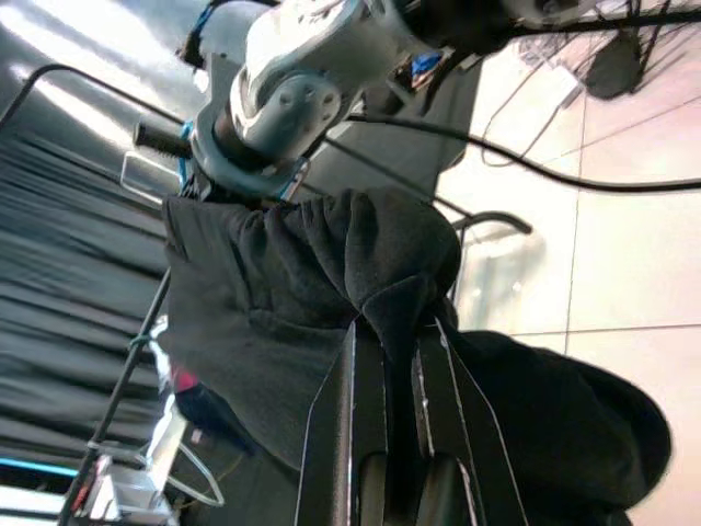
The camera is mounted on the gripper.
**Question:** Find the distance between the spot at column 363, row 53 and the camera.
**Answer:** The z-distance from the camera to the spot at column 363, row 53 is 23.1 centimetres.

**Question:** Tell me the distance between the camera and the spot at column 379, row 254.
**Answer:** The camera sees the spot at column 379, row 254 at a depth of 11.1 centimetres.

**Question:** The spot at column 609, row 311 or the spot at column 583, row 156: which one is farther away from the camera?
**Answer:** Comparing the spot at column 583, row 156 and the spot at column 609, row 311, the more distant object is the spot at column 583, row 156.

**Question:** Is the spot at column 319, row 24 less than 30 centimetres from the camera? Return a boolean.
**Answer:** true

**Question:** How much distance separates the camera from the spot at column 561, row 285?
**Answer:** The spot at column 561, row 285 has a depth from the camera of 103.2 centimetres.

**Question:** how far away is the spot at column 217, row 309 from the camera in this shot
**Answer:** The distance between the lens and the spot at column 217, row 309 is 21.3 centimetres.

